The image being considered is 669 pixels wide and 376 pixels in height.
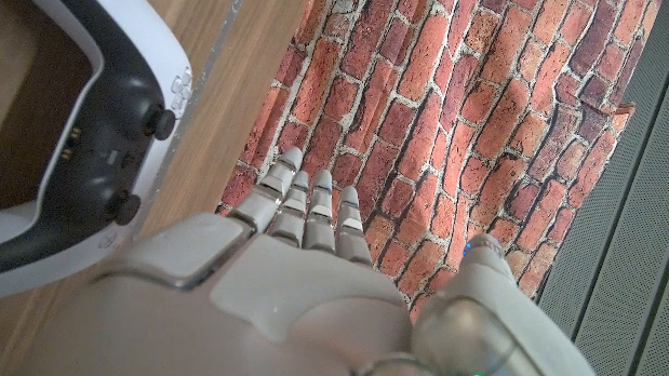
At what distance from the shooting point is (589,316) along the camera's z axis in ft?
3.375

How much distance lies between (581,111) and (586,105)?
36mm

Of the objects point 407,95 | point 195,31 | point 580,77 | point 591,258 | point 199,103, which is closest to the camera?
point 195,31

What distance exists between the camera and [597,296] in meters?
1.031

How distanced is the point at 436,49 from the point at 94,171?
60.4 cm

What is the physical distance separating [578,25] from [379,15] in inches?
20.34

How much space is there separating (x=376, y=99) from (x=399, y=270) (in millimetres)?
402

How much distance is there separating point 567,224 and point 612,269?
0.790 meters

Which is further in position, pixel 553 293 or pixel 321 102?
pixel 553 293

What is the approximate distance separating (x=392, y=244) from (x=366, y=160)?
212 mm

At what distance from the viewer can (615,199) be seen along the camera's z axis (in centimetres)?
108.0

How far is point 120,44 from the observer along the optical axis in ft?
0.373

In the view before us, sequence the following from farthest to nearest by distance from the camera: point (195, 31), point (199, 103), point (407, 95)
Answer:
point (407, 95)
point (199, 103)
point (195, 31)

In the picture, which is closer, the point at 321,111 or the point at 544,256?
the point at 321,111

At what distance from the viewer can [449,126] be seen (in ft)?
1.962

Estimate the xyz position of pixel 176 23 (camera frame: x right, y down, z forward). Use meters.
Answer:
(-0.126, -0.121, 0.201)

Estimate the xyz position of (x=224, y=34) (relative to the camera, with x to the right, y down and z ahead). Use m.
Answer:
(-0.121, -0.157, 0.275)

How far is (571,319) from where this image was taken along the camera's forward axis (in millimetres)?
1071

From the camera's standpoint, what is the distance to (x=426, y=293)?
630 millimetres

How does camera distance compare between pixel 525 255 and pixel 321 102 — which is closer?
pixel 321 102

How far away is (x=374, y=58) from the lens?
541mm

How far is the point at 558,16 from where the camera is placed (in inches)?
23.20

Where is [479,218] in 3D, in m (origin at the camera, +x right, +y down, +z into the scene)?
(0.396, 0.078, 0.639)
